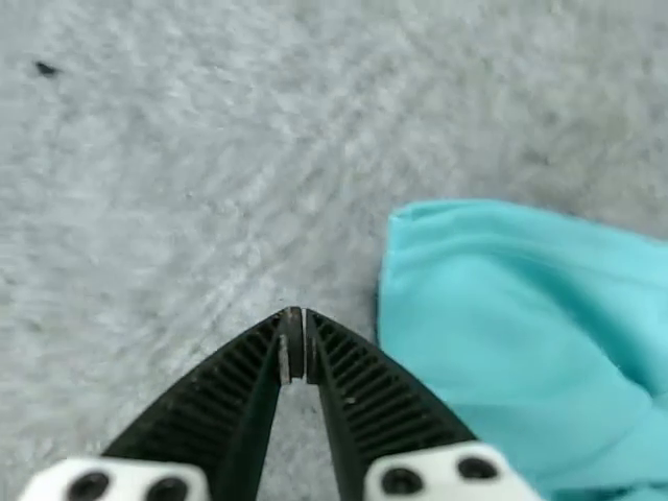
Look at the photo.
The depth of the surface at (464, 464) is 7.8 centimeters.
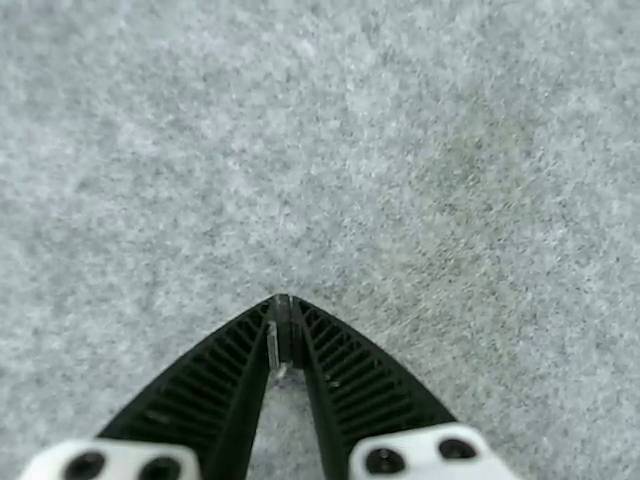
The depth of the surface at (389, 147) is 13.2 centimeters.
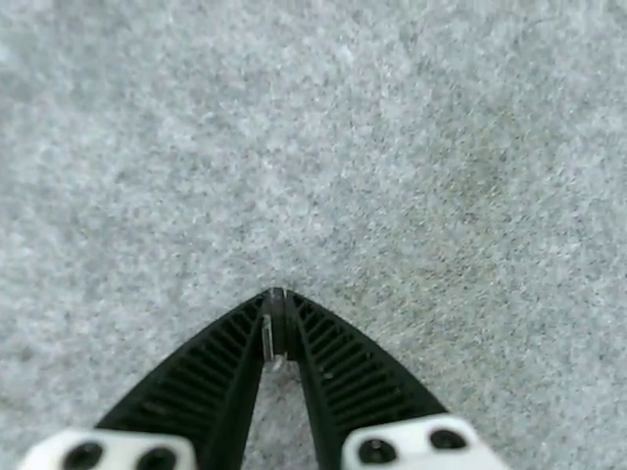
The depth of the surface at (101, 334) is 11.8 centimeters.
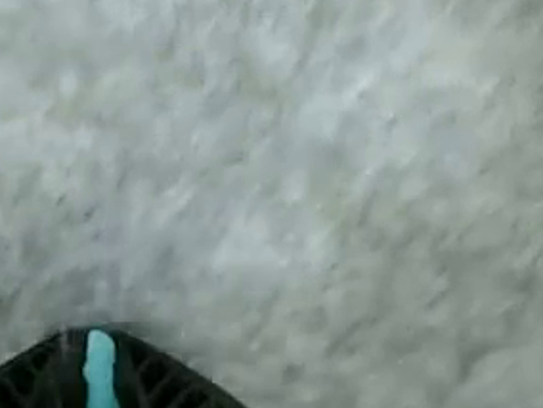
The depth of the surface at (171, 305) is 11.3 centimeters.
